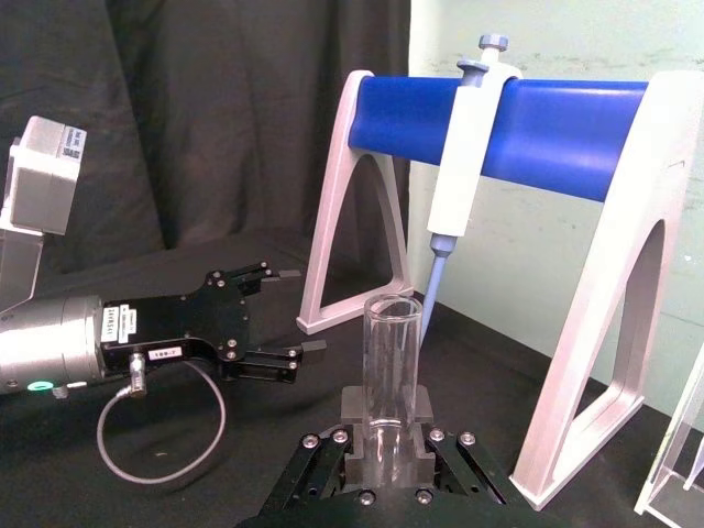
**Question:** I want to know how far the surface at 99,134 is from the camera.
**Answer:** 586 millimetres

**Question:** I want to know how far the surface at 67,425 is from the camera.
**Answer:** 365 millimetres

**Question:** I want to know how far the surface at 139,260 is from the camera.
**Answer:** 667 millimetres

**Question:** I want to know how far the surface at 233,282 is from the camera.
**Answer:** 344 millimetres

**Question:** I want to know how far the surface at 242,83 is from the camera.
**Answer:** 689 millimetres

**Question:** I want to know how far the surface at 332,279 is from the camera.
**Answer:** 627 millimetres

